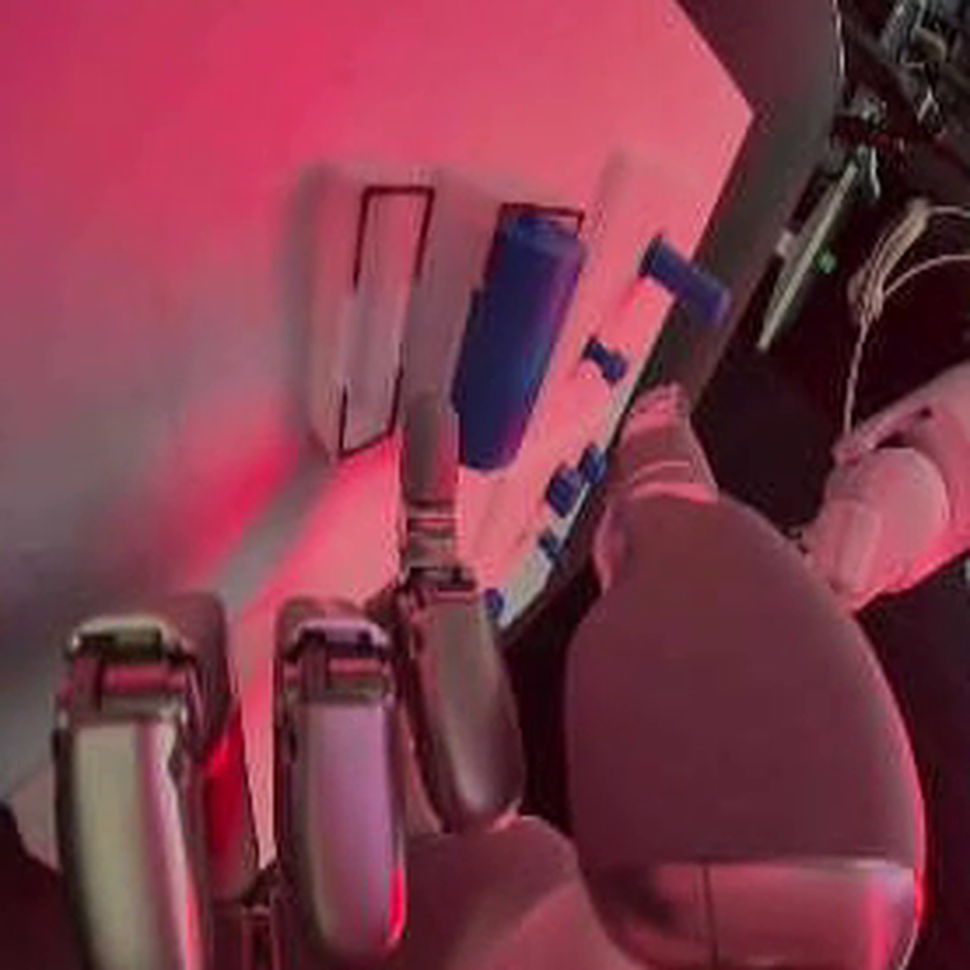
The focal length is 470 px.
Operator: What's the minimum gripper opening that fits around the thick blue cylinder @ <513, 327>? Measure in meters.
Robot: Roughly 0.023 meters.
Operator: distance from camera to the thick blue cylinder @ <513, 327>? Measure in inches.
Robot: Roughly 4.5 inches.
